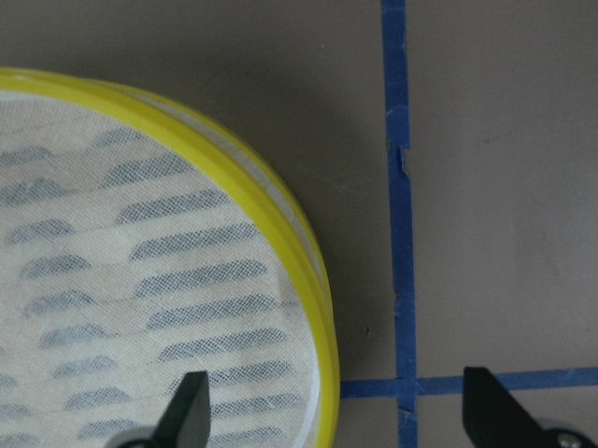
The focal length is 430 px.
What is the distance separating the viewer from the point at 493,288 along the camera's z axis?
20.4cm

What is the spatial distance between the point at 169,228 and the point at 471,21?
0.150 metres

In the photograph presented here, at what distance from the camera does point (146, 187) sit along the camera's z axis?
0.171m

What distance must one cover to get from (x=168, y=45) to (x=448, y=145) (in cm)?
12.8

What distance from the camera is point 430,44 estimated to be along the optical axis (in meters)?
0.181

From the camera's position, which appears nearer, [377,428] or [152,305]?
[152,305]

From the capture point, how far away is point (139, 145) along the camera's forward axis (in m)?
0.166

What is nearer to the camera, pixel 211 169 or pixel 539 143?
pixel 211 169

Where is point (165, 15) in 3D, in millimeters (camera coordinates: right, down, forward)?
(-57, -88, 182)

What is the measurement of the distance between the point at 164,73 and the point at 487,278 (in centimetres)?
17.2

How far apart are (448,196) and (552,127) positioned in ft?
0.172

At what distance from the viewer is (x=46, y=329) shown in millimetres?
186

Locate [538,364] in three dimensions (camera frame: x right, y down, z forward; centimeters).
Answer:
(11.6, 6.9, 21.1)

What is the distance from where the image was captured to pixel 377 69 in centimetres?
18.4

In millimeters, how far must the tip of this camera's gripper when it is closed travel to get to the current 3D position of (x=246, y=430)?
60

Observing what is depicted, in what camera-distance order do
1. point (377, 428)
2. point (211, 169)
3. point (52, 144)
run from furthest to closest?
point (377, 428) > point (52, 144) > point (211, 169)

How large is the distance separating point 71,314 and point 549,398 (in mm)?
229

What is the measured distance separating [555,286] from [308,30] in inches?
6.34

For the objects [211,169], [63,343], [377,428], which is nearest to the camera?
[211,169]

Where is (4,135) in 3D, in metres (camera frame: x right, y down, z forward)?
(-0.113, -0.034, 0.165)

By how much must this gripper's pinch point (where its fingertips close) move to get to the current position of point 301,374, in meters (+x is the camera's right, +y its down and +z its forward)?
(-0.012, 0.007, 0.025)

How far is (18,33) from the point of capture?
7.29 inches

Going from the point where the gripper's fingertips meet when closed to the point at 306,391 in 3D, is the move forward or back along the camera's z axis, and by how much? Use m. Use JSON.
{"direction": "forward", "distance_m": 0.027}

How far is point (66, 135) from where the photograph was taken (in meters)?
0.166

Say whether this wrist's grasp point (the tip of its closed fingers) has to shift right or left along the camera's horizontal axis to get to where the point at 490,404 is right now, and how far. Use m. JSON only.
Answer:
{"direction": "right", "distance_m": 0.043}

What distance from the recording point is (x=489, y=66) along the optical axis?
183 millimetres
